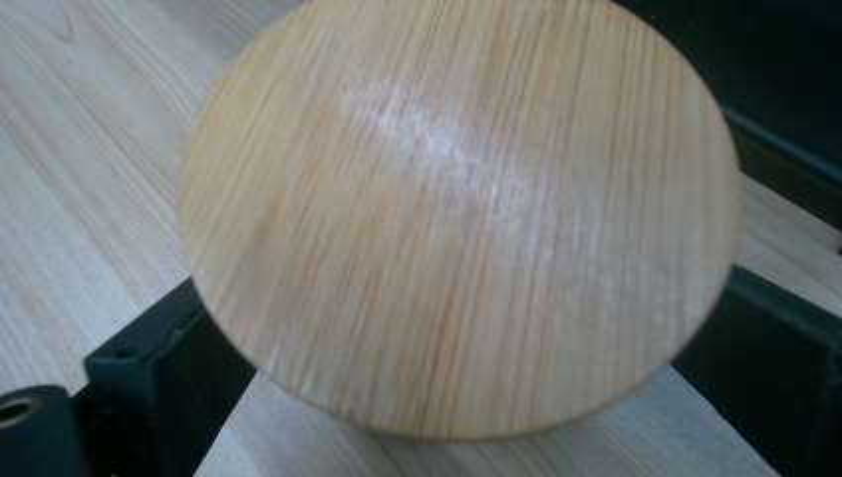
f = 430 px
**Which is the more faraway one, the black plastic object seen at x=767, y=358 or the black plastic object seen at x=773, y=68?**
The black plastic object seen at x=773, y=68 is the more distant one.

